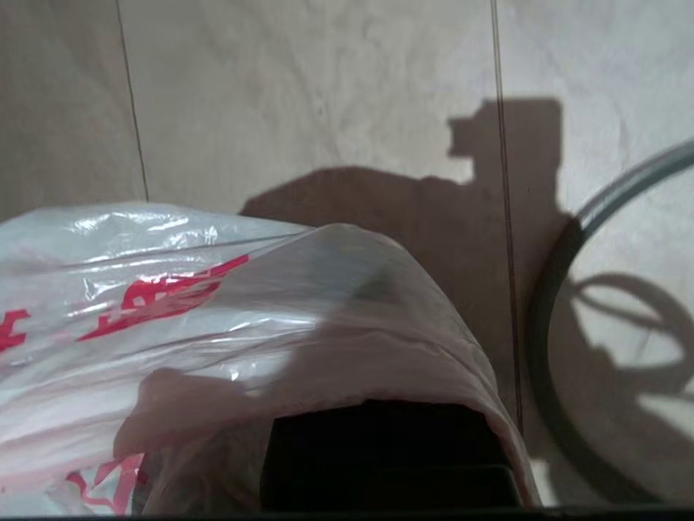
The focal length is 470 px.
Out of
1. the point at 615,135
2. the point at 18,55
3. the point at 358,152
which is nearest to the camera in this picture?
the point at 615,135

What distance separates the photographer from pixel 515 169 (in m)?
0.293

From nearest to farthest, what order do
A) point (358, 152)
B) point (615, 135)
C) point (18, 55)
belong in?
point (615, 135), point (358, 152), point (18, 55)

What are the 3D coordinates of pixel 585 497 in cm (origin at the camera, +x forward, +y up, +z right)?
(31.4, -15.5, 15.6)

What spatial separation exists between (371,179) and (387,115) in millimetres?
44

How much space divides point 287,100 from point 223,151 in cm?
6.6

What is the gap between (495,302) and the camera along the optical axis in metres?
0.308

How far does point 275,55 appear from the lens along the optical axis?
33.6cm

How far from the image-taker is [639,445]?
28.8 centimetres

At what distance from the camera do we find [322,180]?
1.108ft

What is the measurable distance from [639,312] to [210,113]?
1.058 feet

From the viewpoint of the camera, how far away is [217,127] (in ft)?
1.185

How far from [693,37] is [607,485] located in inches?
10.25

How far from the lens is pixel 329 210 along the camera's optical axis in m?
0.340

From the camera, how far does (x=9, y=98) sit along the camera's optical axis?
43.3cm

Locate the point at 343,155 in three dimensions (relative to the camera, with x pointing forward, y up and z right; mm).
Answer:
(330, 73, -3)

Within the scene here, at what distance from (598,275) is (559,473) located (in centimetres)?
13.0

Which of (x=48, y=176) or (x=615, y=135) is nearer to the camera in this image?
(x=615, y=135)

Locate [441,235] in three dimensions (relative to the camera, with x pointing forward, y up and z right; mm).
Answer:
(314, 17, 61)

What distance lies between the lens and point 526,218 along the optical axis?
295 mm

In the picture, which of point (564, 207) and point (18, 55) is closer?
point (564, 207)

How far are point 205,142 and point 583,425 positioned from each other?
0.333 metres
